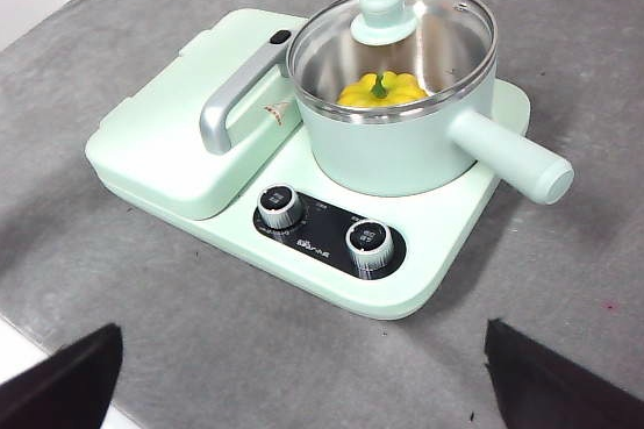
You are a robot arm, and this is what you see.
What is the vertical displacement of the lid near column 429, row 31 from the gripper axis in the end effector's frame in centimeters? -> About 5.6 cm up.
Euclidean distance, fingertips → the green stem in centimeters? -> 32.8 cm in a straight line.
What lateral correction lines the TCP up with the lid near column 429, row 31 in centimeters? -> Should be 9.9 cm right.
What is the projected distance from the fingertips to the lid near column 429, row 31 along the approach direction in centimeters? -> About 33.2 cm.
